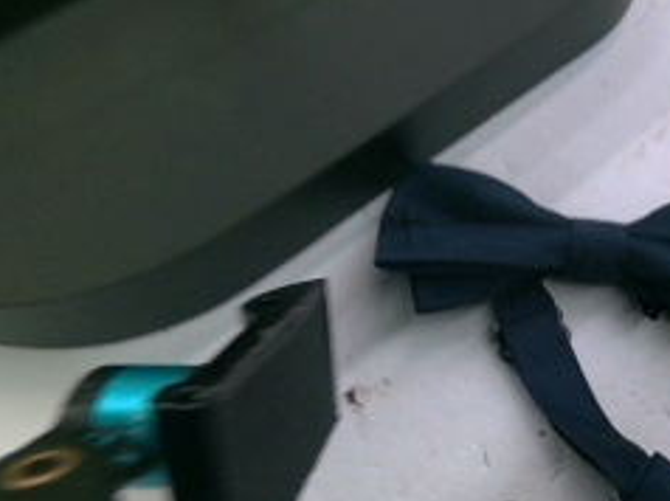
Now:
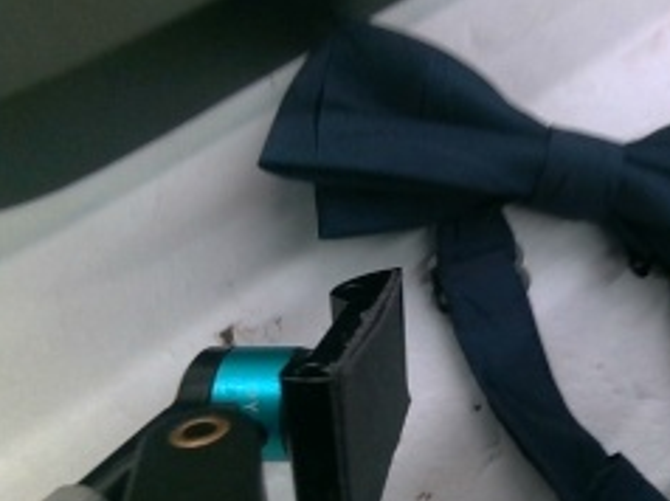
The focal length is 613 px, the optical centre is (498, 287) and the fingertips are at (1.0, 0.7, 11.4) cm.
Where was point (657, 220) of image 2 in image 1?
[660, 276]
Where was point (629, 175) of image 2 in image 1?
[633, 246]
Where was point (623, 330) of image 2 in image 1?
[648, 365]
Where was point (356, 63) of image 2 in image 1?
[426, 191]
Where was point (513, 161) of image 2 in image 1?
[547, 244]
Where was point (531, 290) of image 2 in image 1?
[572, 340]
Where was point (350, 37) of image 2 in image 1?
[420, 175]
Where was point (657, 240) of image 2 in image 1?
[662, 292]
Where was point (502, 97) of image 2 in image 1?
[533, 202]
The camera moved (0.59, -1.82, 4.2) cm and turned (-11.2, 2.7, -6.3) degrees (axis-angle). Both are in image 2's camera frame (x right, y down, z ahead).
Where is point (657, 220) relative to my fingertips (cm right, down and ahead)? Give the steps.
Same point in image 1: (660, 276)
Lens distortion: small
Without the rotation = (660, 276) rotated by (11.2, -2.7, 6.3) degrees = (639, 172)
Disparity in y = 172 - 220 = -48 px
Pixels from centre = 172 - 287 = -115 px
Depth = (focal length * move down - pixels from centre * move ahead) / disparity = (613 * (-1.82) - (-115) * 4.2) / (-48) = (-1115.66 - (-483)) / (-48) = -632.66 / (-48) = 13.2 cm
Right of the camera = (x - centre x) * depth / focal length = (657 - 498) * 13.2 / 613 = 3.4 cm
Down from the camera = (y - centre y) * depth / focal length = (220 - 287) * 13.2 / 613 = -1.4 cm
From the fingertips = (right, down, depth) - fingertips = (3.4, -1.4, 13.2) - (1.0, 0.7, 11.4) = (2.4, -2.1, 1.8) cm
Between the fingers? no
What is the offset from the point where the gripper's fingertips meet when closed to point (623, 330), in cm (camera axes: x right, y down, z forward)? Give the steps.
Same point in image 1: (648, 365)
Lens distortion: small
Without the rotation = (648, 365) rotated by (11.2, -2.7, 6.3) degrees = (614, 259)
Disparity in y = 259 - 330 = -71 px
Pixels from centre = 259 - 287 = -28 px
Depth = (focal length * move down - pixels from centre * move ahead) / disparity = (613 * (-1.82) - (-28) * 4.2) / (-71) = (-1115.66 - (-117.6)) / (-71) = -998.06 / (-71) = 14.1 cm
Right of the camera = (x - centre x) * depth / focal length = (623 - 498) * 14.1 / 613 = 2.9 cm
Down from the camera = (y - centre y) * depth / focal length = (330 - 287) * 14.1 / 613 = 1.0 cm
From the fingertips = (right, down, depth) - fingertips = (2.9, 1.0, 14.1) - (1.0, 0.7, 11.4) = (1.9, 0.3, 2.7) cm
Between the fingers? no
